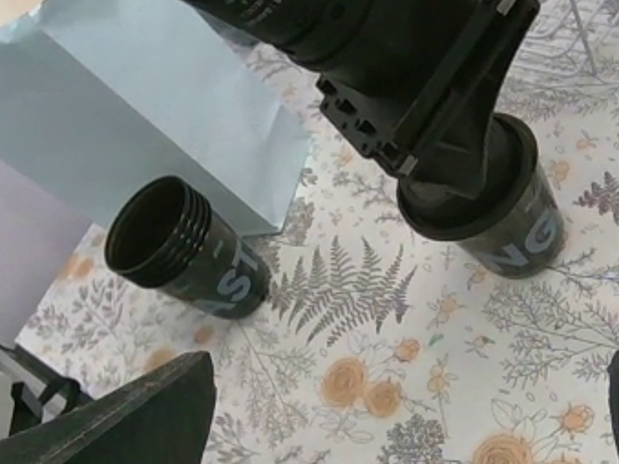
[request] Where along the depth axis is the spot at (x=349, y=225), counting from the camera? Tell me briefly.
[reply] It's roughly 622 millimetres from the lens.
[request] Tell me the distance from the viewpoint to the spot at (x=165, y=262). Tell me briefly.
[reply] It's 564 millimetres away.
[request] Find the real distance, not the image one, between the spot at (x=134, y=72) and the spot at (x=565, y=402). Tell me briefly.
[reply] About 389 millimetres apart.
